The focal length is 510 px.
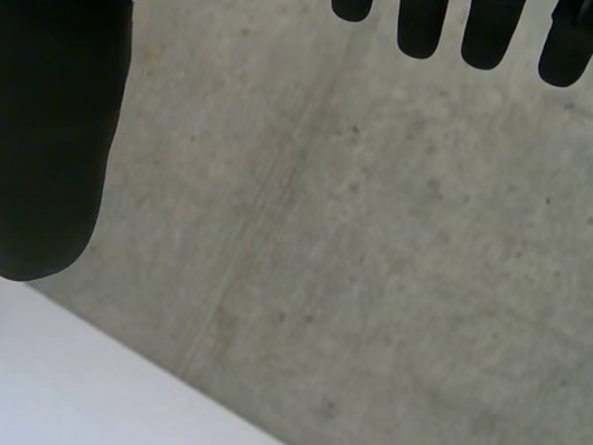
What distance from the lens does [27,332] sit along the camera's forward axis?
2.233 ft

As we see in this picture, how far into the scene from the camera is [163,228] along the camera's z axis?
0.764 metres

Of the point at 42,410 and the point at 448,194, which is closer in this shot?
the point at 42,410

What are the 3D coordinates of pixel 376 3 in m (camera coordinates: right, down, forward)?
(0.109, -0.299, 0.690)

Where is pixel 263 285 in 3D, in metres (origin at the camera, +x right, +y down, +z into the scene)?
(-0.045, 0.088, 0.719)

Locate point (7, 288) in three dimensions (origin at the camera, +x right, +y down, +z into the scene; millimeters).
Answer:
(-426, 97, 783)

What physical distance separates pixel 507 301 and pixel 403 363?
0.511ft

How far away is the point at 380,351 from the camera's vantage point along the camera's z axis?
2.203ft

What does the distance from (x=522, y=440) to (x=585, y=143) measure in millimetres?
379

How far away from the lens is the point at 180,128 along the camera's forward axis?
76.4 cm

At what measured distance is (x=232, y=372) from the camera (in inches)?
28.60

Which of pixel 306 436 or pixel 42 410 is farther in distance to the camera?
pixel 306 436

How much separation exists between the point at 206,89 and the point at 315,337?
38.8 cm

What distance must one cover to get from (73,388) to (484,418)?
1.631ft

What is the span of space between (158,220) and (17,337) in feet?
0.763

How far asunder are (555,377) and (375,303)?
0.241 metres

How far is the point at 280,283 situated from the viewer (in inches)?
28.06

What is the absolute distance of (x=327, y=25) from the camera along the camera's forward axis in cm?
71.0

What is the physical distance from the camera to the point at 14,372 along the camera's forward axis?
58.1cm

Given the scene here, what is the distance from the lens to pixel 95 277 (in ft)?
2.595

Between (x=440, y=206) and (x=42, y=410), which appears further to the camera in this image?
(x=440, y=206)
